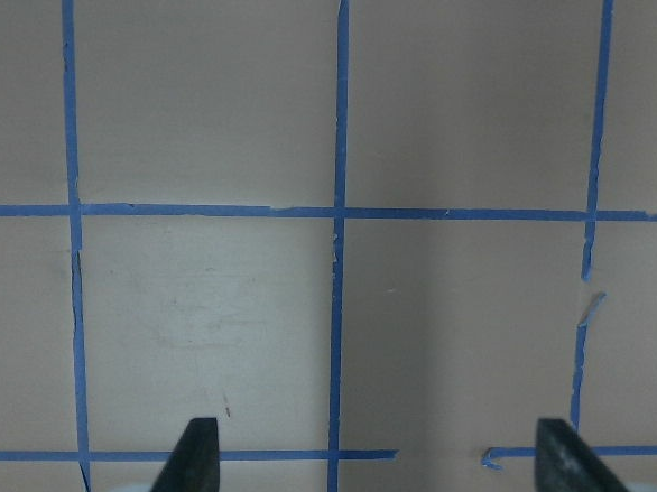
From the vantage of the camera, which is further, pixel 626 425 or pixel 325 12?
pixel 626 425

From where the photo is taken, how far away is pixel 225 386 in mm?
502

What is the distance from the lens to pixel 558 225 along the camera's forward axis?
1.619 ft

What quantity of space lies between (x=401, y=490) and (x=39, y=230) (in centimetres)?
42.9

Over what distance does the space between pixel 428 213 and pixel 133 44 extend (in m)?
0.306

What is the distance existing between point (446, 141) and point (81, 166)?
1.096ft

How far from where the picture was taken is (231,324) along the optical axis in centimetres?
49.4

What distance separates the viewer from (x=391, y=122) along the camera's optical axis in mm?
475

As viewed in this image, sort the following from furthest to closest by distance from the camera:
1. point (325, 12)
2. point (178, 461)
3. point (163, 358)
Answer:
point (163, 358), point (325, 12), point (178, 461)

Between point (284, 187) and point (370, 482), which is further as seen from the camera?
point (370, 482)

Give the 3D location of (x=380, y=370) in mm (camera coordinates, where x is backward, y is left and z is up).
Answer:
(-506, -51, -121)

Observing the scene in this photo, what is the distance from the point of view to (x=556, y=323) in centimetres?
50.6

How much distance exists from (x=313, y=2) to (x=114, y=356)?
1.229ft

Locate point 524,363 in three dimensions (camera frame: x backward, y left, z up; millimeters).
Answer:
(-510, -193, -116)

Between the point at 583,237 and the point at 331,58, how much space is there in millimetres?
292

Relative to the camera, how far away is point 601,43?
47.2 cm

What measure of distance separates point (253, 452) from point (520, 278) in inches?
12.23

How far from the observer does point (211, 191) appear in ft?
1.565

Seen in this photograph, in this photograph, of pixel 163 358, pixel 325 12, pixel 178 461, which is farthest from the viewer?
pixel 163 358

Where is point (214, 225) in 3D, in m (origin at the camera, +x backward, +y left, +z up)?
(-0.481, 0.105, 0.019)

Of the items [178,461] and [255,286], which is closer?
[178,461]

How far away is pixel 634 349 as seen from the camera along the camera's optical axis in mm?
513

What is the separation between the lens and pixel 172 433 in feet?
1.662
